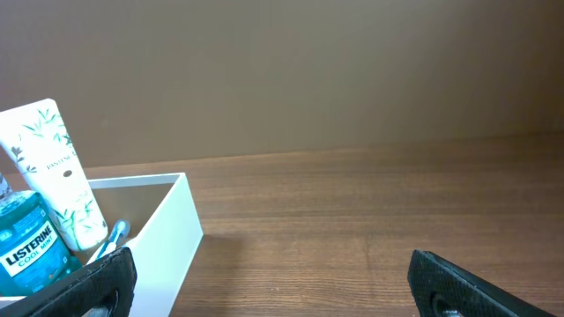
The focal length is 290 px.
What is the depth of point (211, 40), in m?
0.530
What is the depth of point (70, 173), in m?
0.342
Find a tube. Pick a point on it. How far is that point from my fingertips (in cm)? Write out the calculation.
Where the fingertips would meet: at (278, 262), depth: about 9.5 cm
Tube: at (36, 142), depth: about 31.3 cm
Ahead = object depth - fingertip depth = 31.3 - 9.5 = 21.8 cm
Right of the fingertips: about -26.8 cm
Down from the fingertips: about -5.2 cm
Straight-line distance = sqrt(ahead^2 + right^2 + down^2) = sqrt(21.8^2 + (-26.8)^2 + (-5.2)^2) = 34.9 cm
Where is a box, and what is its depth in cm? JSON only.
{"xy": [165, 232], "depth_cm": 30.1}
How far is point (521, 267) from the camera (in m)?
0.298
